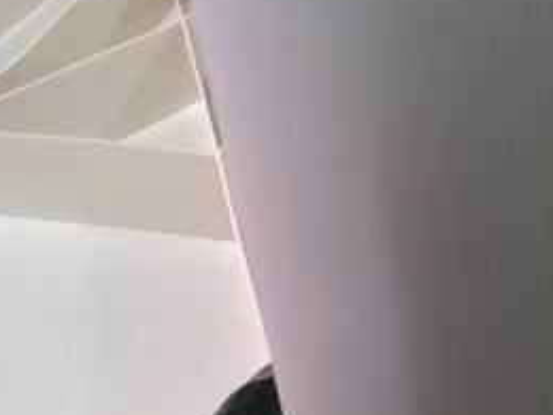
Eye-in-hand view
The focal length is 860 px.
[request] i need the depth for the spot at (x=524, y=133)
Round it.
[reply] 5 centimeters
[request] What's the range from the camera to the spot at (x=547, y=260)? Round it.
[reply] 5 centimeters
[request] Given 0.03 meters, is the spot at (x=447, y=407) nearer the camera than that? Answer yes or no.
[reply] No
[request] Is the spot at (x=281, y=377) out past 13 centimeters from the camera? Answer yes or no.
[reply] No
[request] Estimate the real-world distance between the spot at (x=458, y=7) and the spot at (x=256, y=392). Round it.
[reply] 4 centimeters
